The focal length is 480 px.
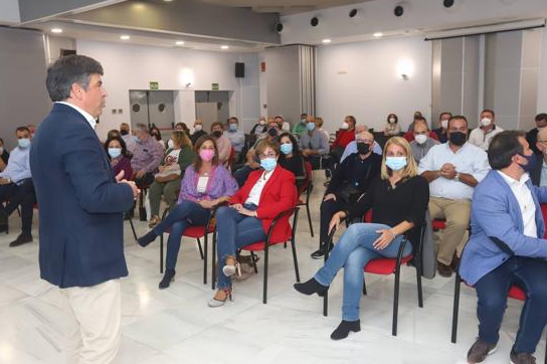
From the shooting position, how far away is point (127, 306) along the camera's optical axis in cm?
377

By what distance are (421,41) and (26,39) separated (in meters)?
8.34

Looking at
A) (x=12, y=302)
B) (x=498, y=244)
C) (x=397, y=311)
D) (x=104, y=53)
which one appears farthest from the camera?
(x=104, y=53)

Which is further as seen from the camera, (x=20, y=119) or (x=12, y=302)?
(x=20, y=119)

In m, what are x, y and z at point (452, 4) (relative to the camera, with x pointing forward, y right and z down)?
(9.31, 3.48, -3.44)

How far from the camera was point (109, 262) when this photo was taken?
1966 mm

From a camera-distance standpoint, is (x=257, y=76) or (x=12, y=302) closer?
(x=12, y=302)

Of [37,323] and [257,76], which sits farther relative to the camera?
[257,76]

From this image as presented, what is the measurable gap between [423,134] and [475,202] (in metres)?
2.64

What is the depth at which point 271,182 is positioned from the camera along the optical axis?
404cm

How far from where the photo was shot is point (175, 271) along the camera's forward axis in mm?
4403

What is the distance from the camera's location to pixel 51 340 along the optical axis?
324 cm

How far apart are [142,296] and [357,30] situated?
27.9 ft

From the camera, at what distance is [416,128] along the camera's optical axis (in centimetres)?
537

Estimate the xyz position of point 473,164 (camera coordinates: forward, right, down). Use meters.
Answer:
(4.42, 1.84, -0.16)

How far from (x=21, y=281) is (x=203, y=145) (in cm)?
213

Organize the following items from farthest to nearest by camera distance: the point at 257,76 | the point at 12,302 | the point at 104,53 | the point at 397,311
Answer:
the point at 257,76 > the point at 104,53 > the point at 12,302 > the point at 397,311

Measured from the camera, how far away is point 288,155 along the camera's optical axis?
5.80 meters

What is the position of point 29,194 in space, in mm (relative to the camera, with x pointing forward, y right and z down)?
(5813, -3019, 156)

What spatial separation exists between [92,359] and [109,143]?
456 centimetres

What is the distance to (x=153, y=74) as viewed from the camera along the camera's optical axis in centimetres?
1192

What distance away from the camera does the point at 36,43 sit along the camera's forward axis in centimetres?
863

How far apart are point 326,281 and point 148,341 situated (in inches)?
50.1
